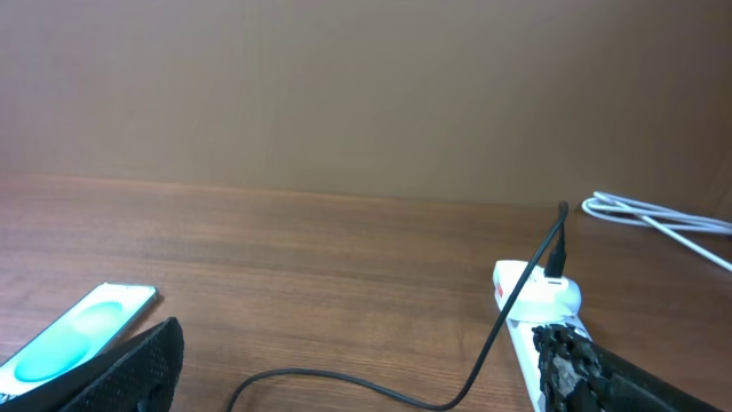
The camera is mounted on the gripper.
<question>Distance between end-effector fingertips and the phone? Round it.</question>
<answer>About 0.36 m</answer>
